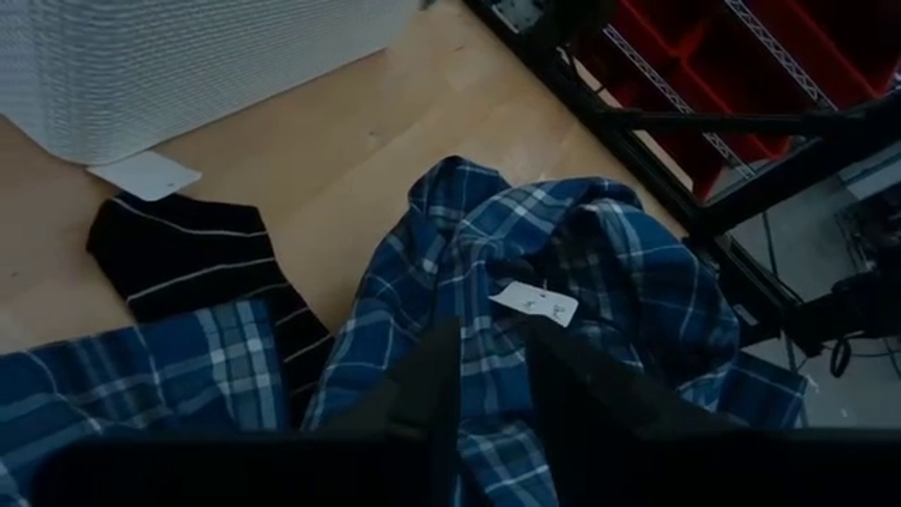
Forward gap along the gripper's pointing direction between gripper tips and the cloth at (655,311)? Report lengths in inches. 4.7 inches
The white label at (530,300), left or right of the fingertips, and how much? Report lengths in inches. right 1.0 inches
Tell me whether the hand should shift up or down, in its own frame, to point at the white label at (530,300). down
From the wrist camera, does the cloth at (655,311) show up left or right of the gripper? right
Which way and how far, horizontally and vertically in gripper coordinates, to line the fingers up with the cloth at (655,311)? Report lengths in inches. right 3.8 inches, down 2.1 inches
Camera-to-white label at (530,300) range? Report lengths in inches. 8.6 inches
